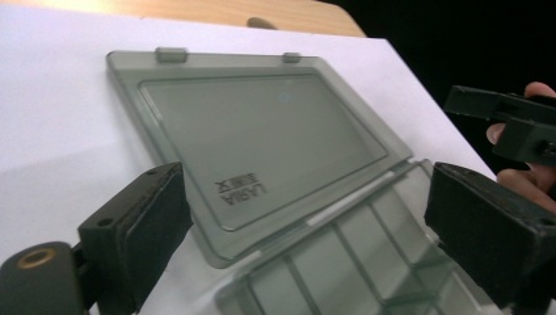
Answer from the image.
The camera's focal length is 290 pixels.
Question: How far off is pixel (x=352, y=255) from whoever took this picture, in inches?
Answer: 7.6 in, roughly.

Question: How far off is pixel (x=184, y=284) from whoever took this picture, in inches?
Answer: 5.1 in, roughly.

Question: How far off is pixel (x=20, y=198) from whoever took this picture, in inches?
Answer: 4.5 in, roughly.

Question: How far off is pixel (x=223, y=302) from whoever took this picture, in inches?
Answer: 5.3 in, roughly.

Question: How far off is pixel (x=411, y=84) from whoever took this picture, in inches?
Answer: 16.9 in, roughly.

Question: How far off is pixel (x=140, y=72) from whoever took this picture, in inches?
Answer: 6.9 in, roughly.

